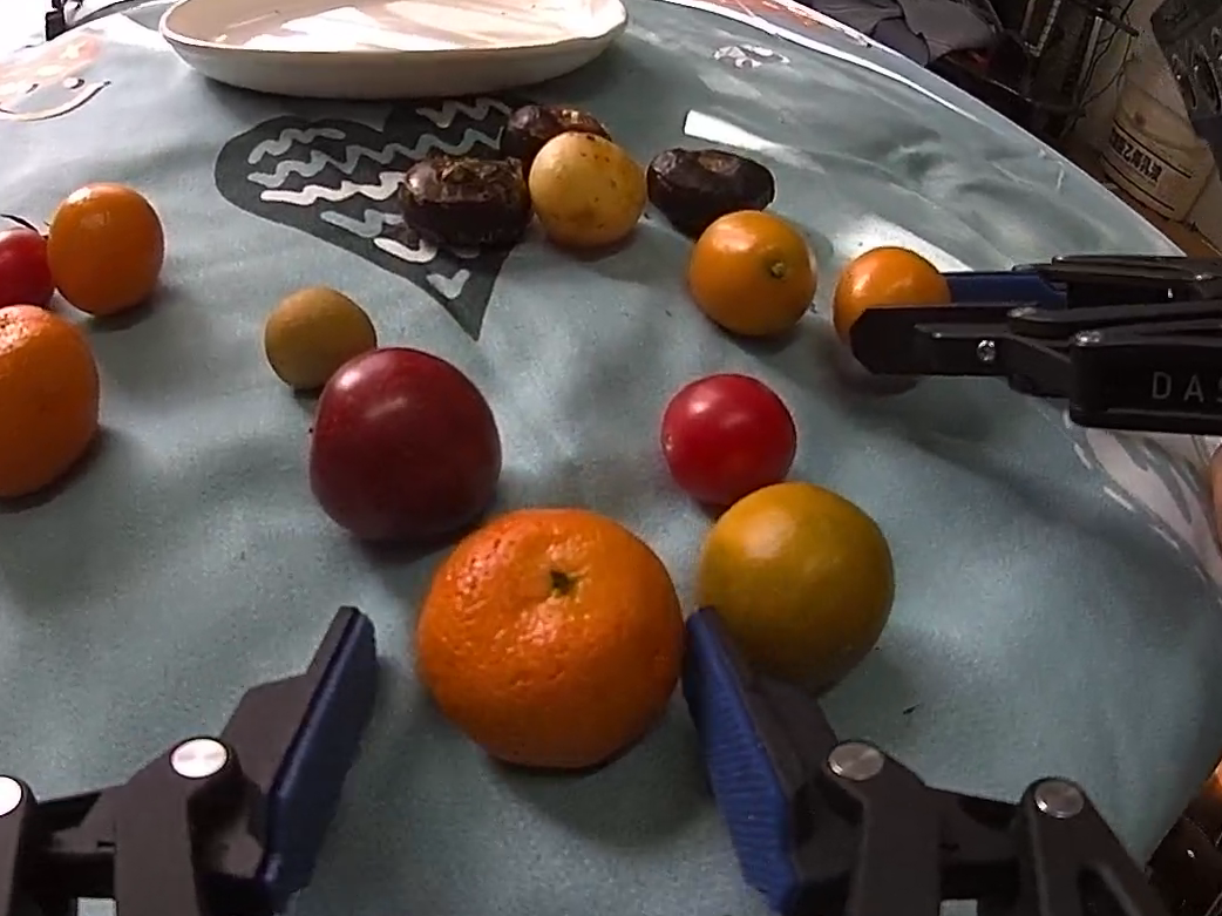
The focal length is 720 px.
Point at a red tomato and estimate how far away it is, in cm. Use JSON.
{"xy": [728, 441], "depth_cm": 14.9}
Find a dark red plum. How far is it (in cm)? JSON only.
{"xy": [404, 445], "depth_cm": 12.9}
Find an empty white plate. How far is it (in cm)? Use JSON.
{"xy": [398, 22], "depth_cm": 38.1}
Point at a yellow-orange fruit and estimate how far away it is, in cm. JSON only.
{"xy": [796, 582], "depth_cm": 11.1}
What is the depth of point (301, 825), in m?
0.07
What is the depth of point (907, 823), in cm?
6.1
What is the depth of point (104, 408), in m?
0.17
